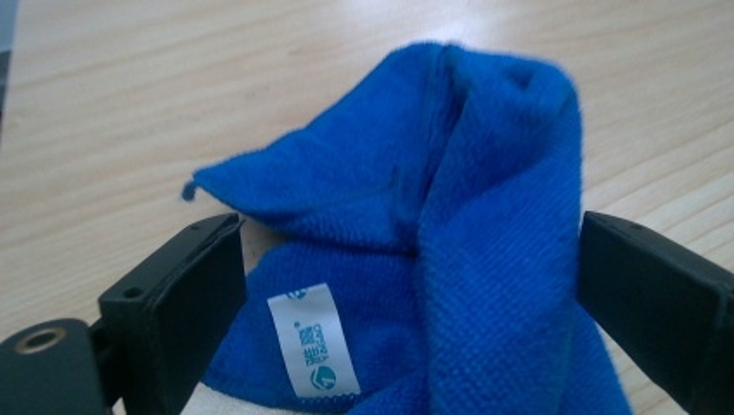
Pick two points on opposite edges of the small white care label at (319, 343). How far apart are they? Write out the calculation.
Real size ≈ 1.9 cm
Edges: (282, 355), (344, 337)
Size in pixels = sqrt((344 - 282)^2 + (355 - 337)^2) = 65 px
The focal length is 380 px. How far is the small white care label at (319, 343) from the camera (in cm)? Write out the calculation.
Distance = focal length * real size / size in pixels = 380 * 1.9 / 65 = 11.1 cm
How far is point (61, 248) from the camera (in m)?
0.16
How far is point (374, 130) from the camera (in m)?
0.17
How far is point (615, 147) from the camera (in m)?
0.18
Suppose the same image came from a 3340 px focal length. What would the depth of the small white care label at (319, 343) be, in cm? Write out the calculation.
Distance = focal length * real size / size in pixels = 3340 * 1.9 / 65 = 97.6 cm
